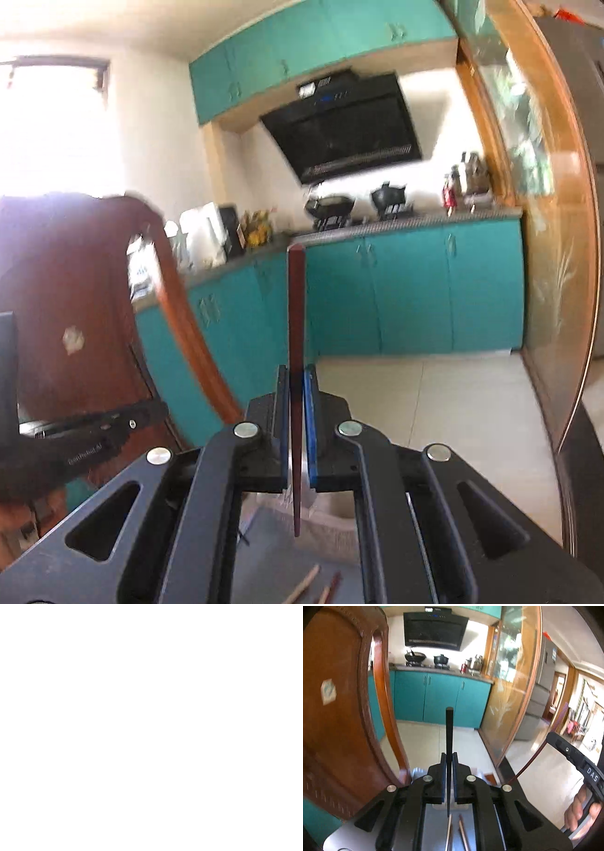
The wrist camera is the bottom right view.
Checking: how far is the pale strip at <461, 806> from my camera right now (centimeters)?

36.1 cm

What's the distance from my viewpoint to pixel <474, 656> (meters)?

1.666 m

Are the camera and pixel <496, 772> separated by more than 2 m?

No

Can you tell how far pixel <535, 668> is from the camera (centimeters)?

66.0 cm

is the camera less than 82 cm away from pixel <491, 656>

No

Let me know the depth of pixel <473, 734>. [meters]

1.706 m

